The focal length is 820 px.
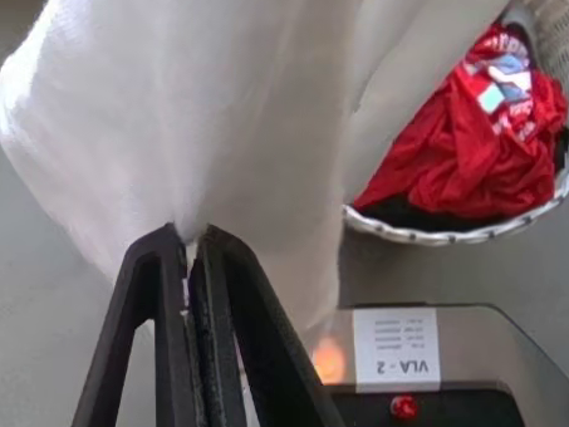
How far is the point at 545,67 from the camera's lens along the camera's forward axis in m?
1.071

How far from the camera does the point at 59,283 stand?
44.29 inches

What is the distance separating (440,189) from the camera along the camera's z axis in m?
0.956

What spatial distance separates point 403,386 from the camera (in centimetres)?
98.3

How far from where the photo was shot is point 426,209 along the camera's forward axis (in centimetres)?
97.1

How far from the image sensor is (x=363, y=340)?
0.991 meters

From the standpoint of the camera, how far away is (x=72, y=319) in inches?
44.05

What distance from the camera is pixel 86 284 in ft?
3.699

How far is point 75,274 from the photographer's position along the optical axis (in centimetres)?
112.9
